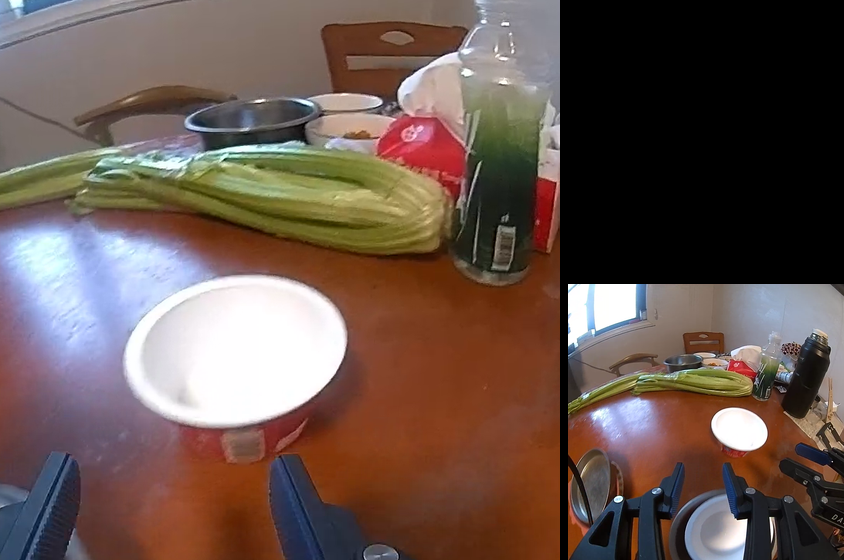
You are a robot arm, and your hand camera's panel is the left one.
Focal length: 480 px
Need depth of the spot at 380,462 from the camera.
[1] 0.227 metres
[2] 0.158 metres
[1] 0.227 metres
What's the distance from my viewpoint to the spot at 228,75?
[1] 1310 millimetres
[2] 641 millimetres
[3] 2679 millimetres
[1] 1310 millimetres
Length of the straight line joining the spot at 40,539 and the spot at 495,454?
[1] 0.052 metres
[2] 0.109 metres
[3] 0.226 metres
[3] 0.226 metres
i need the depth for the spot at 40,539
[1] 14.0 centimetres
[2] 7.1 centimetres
[2] 7.1 centimetres
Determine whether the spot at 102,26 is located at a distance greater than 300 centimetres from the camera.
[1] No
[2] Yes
[1] No
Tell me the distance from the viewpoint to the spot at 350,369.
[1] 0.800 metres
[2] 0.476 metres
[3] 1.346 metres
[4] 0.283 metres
[4] 0.283 metres
